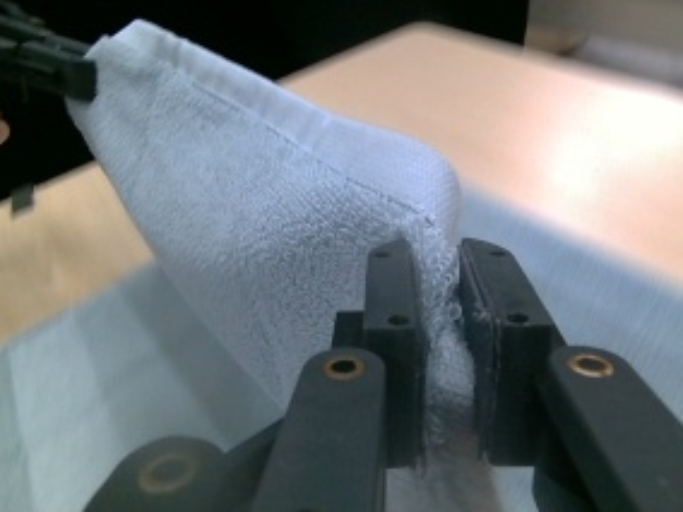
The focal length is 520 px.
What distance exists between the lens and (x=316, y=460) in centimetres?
5.5

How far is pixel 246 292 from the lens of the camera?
173 mm

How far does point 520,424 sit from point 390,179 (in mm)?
70

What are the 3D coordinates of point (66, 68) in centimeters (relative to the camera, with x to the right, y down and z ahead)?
(-14.4, -9.9, 28.6)

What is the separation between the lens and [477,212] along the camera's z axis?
384 millimetres

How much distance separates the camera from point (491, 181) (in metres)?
0.413

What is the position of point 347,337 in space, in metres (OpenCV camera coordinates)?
(0.001, 0.014, 0.088)

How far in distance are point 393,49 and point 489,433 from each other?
64.1 centimetres

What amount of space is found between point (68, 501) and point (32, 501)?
0.069ft

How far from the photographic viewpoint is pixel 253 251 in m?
0.168

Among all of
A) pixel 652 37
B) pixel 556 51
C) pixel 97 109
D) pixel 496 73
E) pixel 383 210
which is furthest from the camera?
pixel 556 51

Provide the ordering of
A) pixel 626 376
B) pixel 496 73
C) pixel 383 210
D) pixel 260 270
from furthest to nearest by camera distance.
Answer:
pixel 496 73, pixel 260 270, pixel 383 210, pixel 626 376

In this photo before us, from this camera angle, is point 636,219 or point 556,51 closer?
point 636,219

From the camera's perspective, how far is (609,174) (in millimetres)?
388

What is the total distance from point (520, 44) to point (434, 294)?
1.509 m

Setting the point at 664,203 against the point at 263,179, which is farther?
the point at 664,203

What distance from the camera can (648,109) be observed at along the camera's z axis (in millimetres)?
445

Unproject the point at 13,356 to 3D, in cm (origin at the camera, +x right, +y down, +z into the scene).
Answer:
(-22.3, 6.9, 37.6)

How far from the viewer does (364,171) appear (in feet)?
0.456

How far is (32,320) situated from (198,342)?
5.74 inches

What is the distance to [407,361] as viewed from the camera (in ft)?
0.259

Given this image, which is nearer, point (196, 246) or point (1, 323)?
point (196, 246)

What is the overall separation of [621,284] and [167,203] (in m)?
0.258
